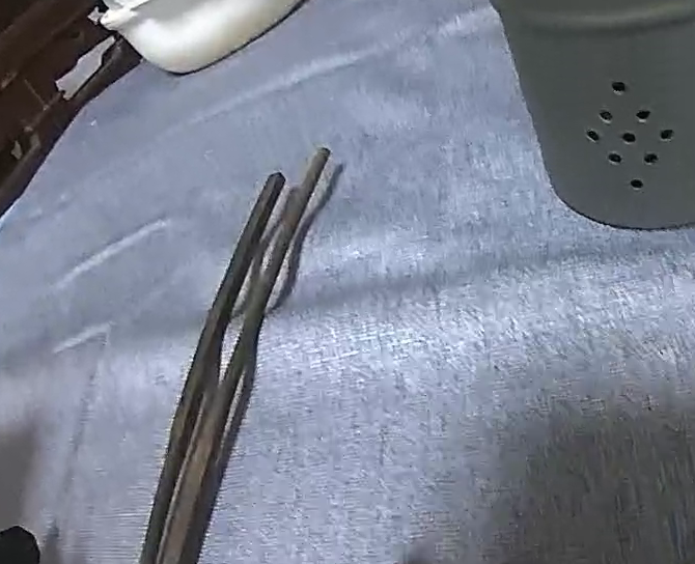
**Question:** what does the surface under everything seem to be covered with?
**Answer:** it seems to be covered with a woven fabric cloth.

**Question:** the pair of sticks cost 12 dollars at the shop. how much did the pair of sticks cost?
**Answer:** 12 dollars

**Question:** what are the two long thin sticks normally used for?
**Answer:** they look like chopsticks, which are normally used for picking up food.

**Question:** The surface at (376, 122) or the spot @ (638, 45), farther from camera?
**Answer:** the surface at (376, 122)

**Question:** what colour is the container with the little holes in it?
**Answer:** greyish green

